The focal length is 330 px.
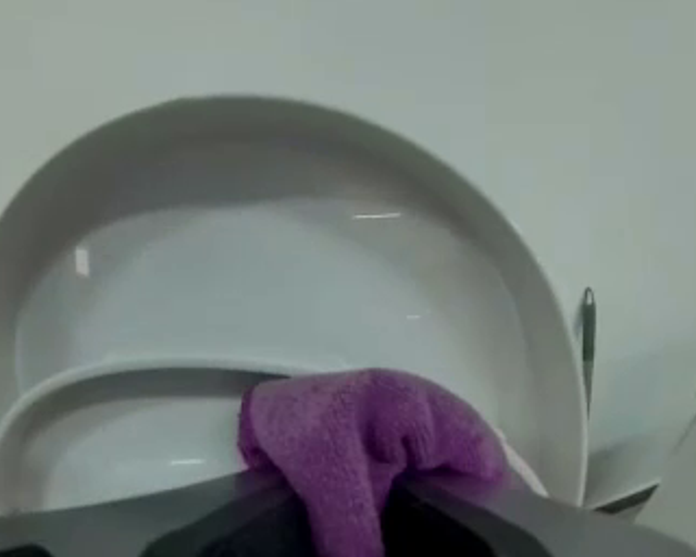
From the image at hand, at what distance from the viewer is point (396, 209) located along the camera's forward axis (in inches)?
6.37

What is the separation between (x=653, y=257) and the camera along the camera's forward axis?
48.8 centimetres

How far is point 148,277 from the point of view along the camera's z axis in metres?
0.164

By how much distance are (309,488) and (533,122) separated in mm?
522

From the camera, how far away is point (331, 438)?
86 millimetres

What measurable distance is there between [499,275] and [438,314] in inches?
1.52

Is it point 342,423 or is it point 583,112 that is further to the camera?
point 583,112

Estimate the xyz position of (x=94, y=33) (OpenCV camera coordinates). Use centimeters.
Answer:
(-33.3, -32.8, 31.6)

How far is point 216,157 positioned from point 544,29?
521mm

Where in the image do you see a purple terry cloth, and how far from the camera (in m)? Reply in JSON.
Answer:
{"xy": [362, 471], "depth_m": 0.084}

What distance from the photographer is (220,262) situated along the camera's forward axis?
166 mm

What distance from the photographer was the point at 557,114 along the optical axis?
414 millimetres

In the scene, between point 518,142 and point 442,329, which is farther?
point 518,142

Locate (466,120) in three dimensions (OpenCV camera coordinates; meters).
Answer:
(0.161, -0.217, 0.414)

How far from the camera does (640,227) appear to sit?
470 mm

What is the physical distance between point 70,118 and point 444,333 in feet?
1.732

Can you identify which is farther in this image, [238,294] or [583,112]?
[583,112]

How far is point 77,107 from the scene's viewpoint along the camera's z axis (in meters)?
0.344
